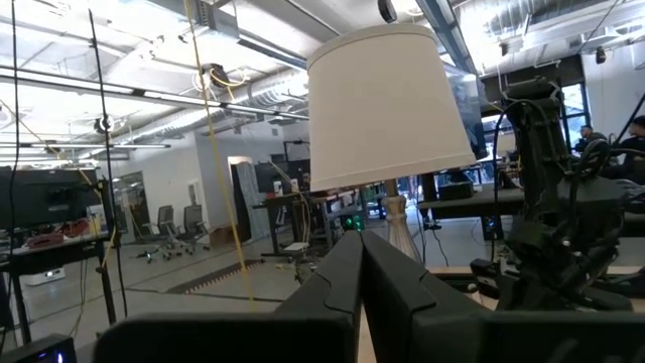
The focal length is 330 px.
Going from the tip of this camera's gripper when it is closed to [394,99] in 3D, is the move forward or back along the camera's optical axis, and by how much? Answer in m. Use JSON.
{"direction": "forward", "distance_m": 0.312}

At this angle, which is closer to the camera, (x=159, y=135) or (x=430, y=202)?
(x=430, y=202)

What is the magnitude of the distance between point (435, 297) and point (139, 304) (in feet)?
15.255

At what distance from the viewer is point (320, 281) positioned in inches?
2.76

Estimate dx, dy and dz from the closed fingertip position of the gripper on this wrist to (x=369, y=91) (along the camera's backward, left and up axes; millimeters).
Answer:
(-319, -48, 142)

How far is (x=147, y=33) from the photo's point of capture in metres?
3.430

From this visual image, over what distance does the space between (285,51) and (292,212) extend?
2.294m

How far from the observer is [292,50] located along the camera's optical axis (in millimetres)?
4434

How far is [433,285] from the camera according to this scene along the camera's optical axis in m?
0.067

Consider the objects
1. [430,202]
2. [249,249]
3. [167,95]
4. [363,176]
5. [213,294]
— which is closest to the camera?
[363,176]

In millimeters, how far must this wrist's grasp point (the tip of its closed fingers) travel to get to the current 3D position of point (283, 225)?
5193

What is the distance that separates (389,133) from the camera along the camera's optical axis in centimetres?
41.3

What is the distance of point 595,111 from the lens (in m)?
5.152

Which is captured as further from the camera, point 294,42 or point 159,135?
point 159,135

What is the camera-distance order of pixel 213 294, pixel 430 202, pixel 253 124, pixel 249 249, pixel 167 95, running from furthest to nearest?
pixel 253 124, pixel 249 249, pixel 167 95, pixel 213 294, pixel 430 202

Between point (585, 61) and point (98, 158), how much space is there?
25.410 ft

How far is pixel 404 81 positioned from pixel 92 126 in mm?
5690

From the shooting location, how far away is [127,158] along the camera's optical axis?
554.2 cm

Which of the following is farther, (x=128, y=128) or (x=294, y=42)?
(x=128, y=128)

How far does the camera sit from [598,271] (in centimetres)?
38.8

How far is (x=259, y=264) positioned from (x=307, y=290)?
16.535 feet

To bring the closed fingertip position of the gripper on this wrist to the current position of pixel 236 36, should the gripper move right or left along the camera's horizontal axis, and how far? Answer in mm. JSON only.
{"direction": "left", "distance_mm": 930}

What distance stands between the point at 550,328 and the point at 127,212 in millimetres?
6449

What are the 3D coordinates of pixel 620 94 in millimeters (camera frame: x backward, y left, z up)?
(-4965, -4533, 1391)

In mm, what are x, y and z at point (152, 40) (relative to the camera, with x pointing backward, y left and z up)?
(-3443, 1833, 1531)

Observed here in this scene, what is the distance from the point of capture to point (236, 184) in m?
5.612

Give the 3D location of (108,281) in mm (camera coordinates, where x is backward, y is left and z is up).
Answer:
(-2562, 1716, -767)
